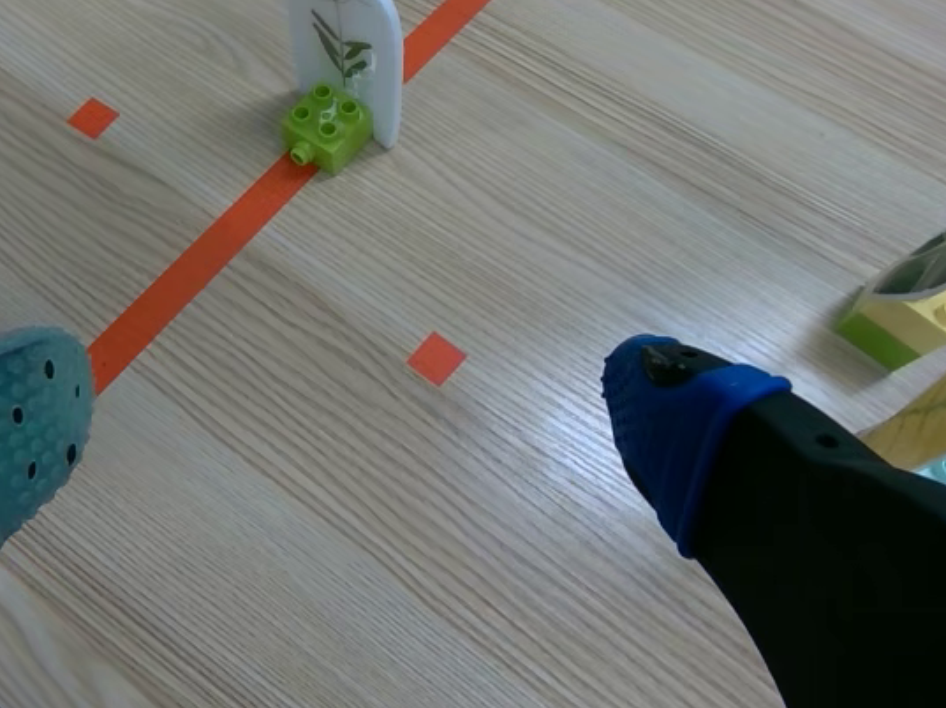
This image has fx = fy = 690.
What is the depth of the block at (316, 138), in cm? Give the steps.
Real size ≈ 4.2 cm
Edge pixels: (297, 162), (351, 97)
Apparent size = √((351 − 297)² + (162 − 97)²) = 85 px
Depth = focal length × real size ÷ apparent size = 690 × 4.2 ÷ 85 = 34.1 cm
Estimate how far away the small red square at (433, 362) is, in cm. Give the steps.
Real size ≈ 2.1 cm
Edge pixels: (422, 376), (450, 342)
Apparent size = √((450 − 422)² + (376 − 342)²) = 44 px
Depth = focal length × real size ÷ apparent size = 690 × 2.1 ÷ 44 = 32.9 cm
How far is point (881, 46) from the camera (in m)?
0.42
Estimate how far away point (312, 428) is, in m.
0.30
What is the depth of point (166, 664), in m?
0.26
